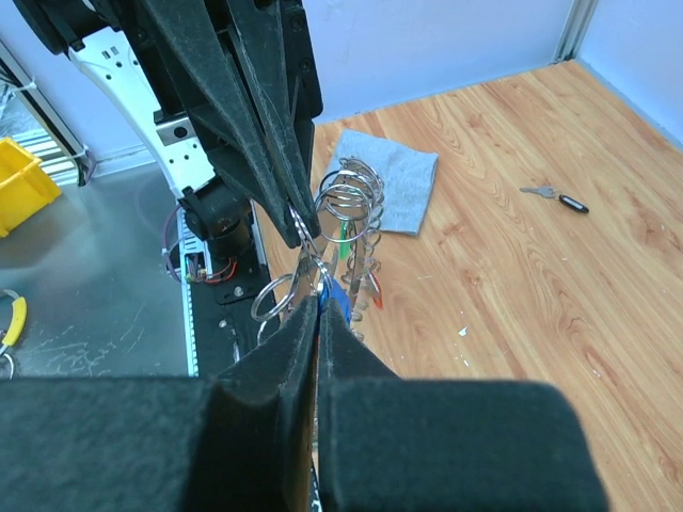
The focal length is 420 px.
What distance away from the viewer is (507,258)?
597mm

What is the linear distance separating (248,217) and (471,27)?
573mm

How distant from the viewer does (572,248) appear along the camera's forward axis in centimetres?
59.8

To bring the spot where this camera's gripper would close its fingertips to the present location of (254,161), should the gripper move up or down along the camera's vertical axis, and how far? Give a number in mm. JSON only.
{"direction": "up", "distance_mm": 51}

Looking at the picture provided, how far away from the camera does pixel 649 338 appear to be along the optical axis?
513 mm

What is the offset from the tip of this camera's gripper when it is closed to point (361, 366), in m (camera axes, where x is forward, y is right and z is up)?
(-0.064, 0.011, -0.004)

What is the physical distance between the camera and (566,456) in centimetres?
3.0

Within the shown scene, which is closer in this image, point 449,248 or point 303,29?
point 303,29

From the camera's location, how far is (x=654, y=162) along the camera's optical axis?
26.66 inches

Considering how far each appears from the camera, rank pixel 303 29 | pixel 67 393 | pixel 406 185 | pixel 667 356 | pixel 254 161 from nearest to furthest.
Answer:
pixel 67 393 < pixel 254 161 < pixel 303 29 < pixel 667 356 < pixel 406 185

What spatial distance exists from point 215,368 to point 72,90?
53.4 cm

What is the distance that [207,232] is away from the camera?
537 mm

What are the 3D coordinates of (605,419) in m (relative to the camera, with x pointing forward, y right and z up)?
(0.465, 0.303, -0.188)

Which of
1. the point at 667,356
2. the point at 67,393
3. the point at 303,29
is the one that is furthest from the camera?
the point at 667,356

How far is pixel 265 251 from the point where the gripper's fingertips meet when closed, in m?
0.505

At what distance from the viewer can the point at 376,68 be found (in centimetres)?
81.3

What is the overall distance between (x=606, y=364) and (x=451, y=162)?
1.269 feet

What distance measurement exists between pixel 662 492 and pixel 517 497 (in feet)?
1.826

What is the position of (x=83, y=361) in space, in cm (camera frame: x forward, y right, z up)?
(56.1, -34.7, -14.7)

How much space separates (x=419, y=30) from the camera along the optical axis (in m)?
0.778

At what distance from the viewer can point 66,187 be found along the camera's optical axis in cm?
76.7

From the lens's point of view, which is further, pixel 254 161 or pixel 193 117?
pixel 193 117

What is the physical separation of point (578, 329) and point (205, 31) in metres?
0.554

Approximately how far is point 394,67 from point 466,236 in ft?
1.324

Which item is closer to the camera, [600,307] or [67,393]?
[67,393]

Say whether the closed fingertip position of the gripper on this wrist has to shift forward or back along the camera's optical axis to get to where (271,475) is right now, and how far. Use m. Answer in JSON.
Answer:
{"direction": "back", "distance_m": 0.093}

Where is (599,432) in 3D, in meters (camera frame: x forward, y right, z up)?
(0.459, 0.291, -0.200)
